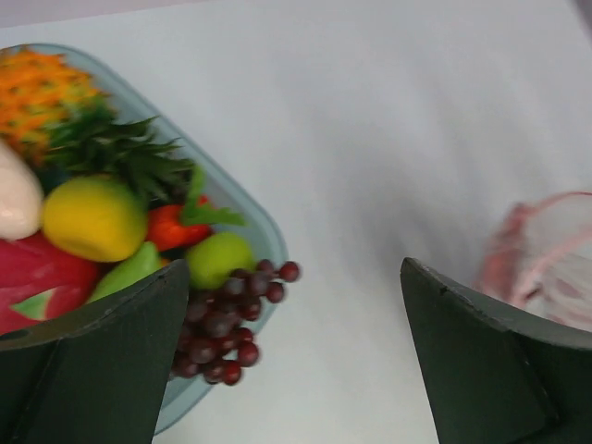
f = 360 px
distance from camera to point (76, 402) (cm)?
7.3 cm.

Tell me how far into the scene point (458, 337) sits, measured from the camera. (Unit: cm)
9.6 cm.

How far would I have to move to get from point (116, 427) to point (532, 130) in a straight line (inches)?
25.9 in.

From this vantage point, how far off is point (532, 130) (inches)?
22.2 in.

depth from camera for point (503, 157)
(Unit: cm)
53.8 cm.

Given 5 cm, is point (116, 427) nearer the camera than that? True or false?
False.

